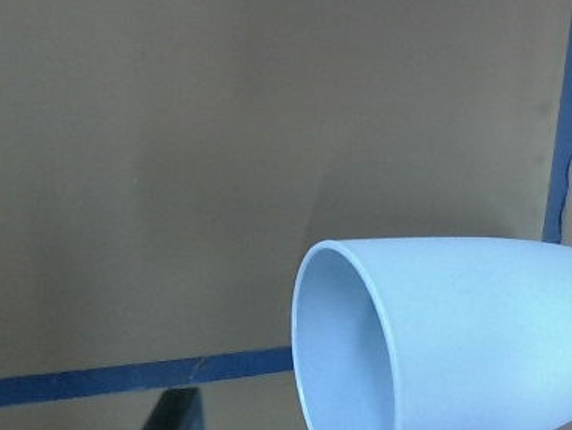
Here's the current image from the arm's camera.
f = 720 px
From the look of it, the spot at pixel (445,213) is 263 mm from the camera.
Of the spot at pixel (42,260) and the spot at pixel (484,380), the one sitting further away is the spot at pixel (42,260).
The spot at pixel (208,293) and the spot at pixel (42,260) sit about 53 mm from each other.
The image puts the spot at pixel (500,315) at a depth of 201 mm.
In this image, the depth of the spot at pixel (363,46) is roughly 239 mm.
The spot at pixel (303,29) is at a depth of 233 mm.
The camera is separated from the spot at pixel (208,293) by 246 mm.
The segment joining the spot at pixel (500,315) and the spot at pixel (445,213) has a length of 69 mm.
